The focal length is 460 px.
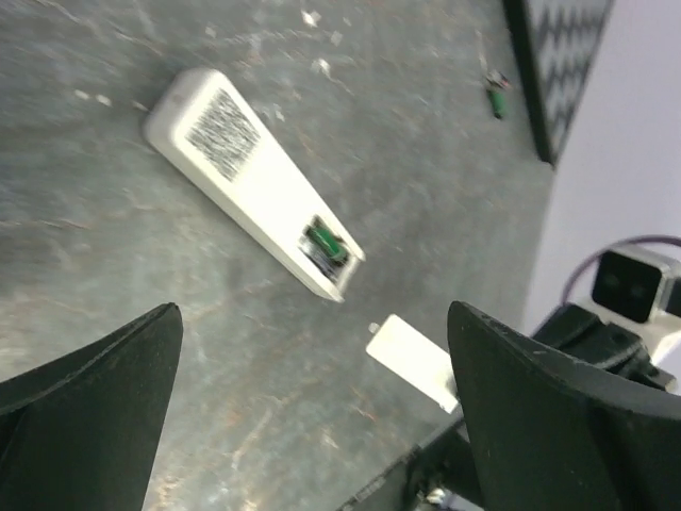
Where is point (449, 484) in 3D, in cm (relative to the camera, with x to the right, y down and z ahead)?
(12.7, 26.9, 54.1)

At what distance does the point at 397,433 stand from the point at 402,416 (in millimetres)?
17

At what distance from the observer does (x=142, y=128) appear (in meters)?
0.172

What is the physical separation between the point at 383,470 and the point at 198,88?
0.394 meters

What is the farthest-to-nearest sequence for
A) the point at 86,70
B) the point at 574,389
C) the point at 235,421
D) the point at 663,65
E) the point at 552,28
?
the point at 663,65 > the point at 552,28 > the point at 235,421 > the point at 86,70 > the point at 574,389

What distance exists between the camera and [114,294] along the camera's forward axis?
17.8 centimetres

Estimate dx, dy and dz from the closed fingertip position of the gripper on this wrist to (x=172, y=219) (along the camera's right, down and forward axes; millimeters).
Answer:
(-63, -34, 44)

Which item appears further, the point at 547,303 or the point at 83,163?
the point at 547,303

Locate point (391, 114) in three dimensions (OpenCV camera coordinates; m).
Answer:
(0.033, -0.094, 0.309)

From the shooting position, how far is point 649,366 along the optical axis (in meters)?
0.272

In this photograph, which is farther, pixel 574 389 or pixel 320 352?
pixel 320 352

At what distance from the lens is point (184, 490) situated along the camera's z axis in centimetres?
23.4

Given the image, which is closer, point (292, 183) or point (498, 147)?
point (292, 183)

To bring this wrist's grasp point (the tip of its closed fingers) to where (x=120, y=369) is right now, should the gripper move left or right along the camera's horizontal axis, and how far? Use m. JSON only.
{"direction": "left", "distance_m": 0.041}

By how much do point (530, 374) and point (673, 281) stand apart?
25.5 cm

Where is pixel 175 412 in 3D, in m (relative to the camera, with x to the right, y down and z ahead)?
(-0.080, 0.076, 0.217)

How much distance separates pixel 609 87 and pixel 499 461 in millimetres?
757

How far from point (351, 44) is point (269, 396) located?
210 millimetres

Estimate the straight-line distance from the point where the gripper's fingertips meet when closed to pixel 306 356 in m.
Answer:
0.154

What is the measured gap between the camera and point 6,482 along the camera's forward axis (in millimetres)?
64

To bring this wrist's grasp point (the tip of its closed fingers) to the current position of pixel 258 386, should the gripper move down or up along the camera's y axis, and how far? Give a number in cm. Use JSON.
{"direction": "down", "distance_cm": 5.7}

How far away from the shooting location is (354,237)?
1.010ft

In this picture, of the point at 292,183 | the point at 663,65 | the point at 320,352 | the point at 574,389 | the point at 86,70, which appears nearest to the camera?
the point at 574,389

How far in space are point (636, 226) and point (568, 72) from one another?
0.898 feet

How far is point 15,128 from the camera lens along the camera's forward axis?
0.139 m

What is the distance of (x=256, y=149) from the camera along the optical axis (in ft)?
0.635

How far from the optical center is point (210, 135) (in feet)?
0.567
